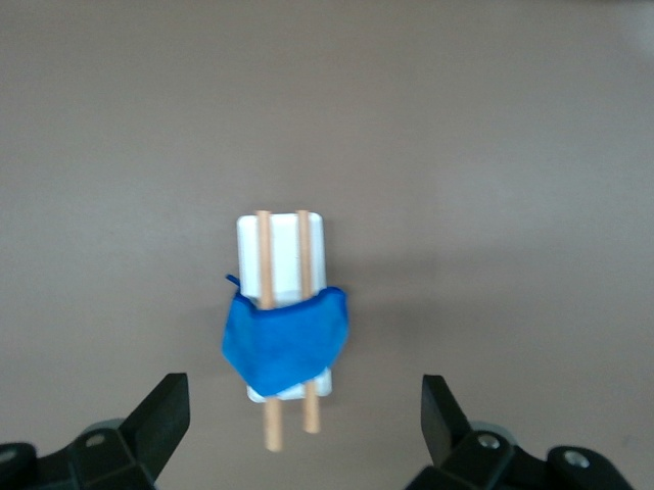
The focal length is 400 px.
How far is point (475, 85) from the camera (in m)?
0.552
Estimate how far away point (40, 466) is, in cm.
10.4
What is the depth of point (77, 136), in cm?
48.1
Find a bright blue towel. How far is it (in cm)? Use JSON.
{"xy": [280, 347], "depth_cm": 39.6}
